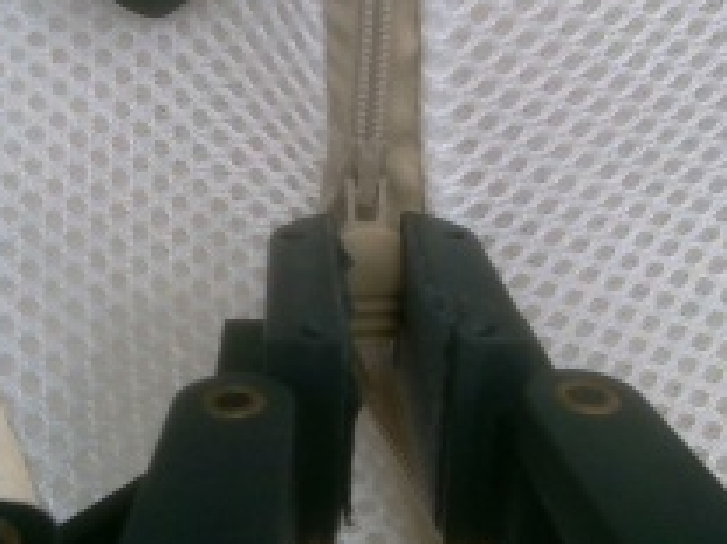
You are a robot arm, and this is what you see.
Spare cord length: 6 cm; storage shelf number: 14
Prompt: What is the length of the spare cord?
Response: The spare cord is 6 cm long.

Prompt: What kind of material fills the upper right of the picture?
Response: White mesh fabric

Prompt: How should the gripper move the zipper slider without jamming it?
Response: Grip firmly, pull along the teeth

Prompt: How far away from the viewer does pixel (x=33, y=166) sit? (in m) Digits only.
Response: 0.133

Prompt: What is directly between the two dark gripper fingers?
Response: The zipper's pull tab

